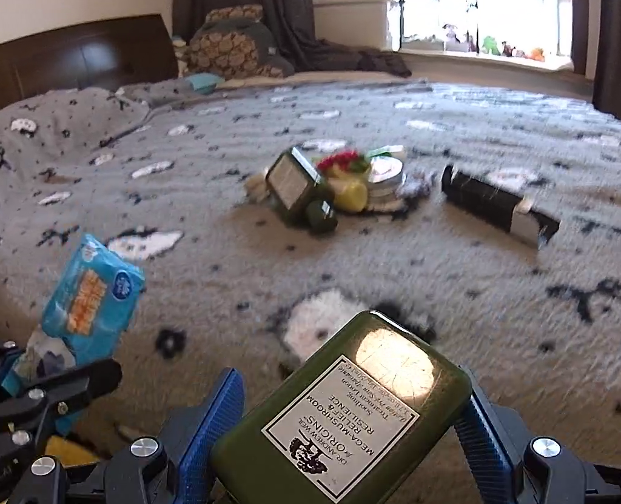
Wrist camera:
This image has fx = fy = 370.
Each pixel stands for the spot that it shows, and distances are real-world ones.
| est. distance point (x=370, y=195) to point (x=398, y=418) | 31.6 cm. |
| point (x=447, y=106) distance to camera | 80.1 cm. |
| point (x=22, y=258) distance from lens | 38.8 cm. |
